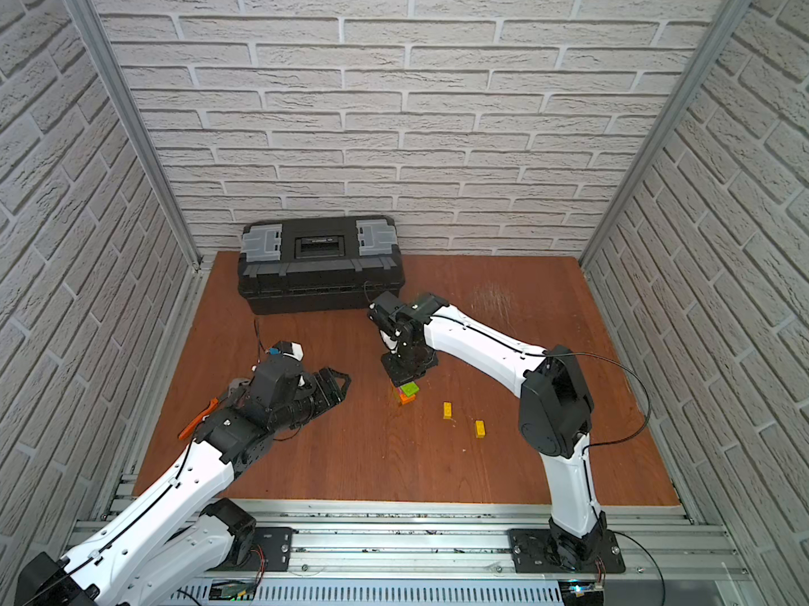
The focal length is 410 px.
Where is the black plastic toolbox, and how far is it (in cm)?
(351, 263), 98.6 cm
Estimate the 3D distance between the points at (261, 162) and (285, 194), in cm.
10.8
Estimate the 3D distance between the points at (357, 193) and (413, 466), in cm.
69.0
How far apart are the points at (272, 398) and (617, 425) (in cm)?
78.7
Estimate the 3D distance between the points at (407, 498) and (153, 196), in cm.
94.0
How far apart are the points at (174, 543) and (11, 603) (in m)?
0.324
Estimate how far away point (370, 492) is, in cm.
82.4
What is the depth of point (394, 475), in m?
0.847
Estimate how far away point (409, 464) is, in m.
0.861
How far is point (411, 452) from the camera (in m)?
0.879
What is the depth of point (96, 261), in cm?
81.9
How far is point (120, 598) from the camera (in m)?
0.426
